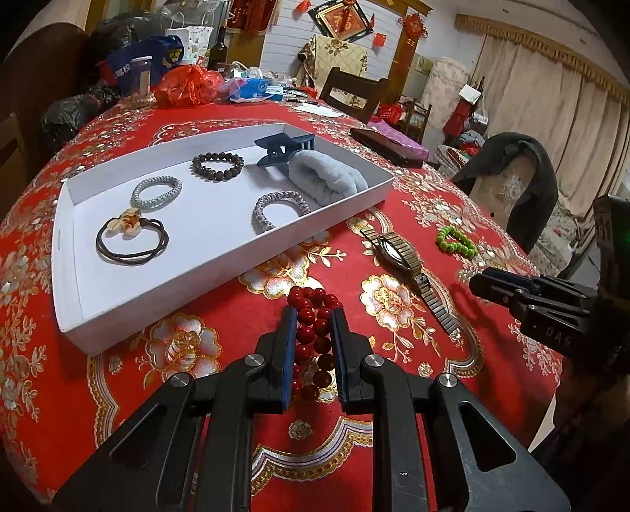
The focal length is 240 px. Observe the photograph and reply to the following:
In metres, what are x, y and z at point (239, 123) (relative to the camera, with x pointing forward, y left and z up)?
(0.428, 0.146, 0.274)

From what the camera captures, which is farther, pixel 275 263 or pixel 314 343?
pixel 275 263

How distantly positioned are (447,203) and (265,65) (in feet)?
9.169

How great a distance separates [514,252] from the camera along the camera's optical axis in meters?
0.301

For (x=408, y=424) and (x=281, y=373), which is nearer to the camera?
(x=408, y=424)

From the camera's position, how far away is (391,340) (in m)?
0.152

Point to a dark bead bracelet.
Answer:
(216, 166)

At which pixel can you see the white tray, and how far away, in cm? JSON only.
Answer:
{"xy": [220, 271], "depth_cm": 14.2}

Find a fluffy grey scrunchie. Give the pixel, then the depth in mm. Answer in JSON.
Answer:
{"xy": [326, 177], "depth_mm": 227}

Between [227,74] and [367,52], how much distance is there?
8.782 feet

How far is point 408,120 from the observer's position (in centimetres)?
279.0

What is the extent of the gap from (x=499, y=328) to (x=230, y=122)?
559 millimetres

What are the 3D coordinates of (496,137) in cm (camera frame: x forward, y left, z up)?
(92.8, -102.5, 66.8)

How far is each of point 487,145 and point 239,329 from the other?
1476mm

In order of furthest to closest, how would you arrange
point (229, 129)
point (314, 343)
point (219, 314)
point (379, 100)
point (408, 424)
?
point (379, 100)
point (229, 129)
point (219, 314)
point (314, 343)
point (408, 424)

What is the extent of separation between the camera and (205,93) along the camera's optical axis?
53.8 centimetres

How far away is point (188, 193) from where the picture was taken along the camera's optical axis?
21.7 cm

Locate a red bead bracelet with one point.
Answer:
[315, 326]

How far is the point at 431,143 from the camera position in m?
3.038

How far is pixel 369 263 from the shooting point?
20.3 cm

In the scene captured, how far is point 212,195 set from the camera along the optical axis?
22.2 centimetres
